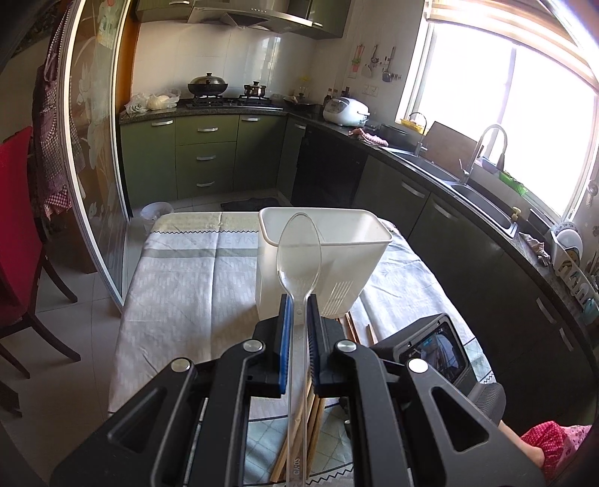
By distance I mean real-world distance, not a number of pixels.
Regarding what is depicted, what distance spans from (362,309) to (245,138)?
160.6cm

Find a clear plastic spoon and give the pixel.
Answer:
(298, 258)

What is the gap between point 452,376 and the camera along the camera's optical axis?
0.127 meters

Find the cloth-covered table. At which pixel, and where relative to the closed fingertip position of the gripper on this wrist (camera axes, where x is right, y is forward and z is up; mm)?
(180, 284), offset (-186, 198, -27)

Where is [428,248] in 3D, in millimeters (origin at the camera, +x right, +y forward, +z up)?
(577, 906, -13)

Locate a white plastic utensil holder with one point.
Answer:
[322, 258]

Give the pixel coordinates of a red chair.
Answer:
(19, 209)

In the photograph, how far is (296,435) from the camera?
7.65 inches

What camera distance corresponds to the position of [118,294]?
2.774ft

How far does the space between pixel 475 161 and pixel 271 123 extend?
1466 mm

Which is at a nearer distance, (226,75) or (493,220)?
(493,220)

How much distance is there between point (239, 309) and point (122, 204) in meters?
1.521

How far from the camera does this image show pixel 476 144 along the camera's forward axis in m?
0.880

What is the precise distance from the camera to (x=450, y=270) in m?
0.820

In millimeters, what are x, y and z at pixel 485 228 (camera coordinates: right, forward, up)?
(705, 654, 63)

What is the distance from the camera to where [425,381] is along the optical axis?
56 mm

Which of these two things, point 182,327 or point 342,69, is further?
point 342,69

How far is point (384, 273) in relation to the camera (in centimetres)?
44.2

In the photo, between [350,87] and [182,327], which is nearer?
[182,327]

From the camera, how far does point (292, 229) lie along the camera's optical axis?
0.154 metres

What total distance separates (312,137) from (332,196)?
438mm
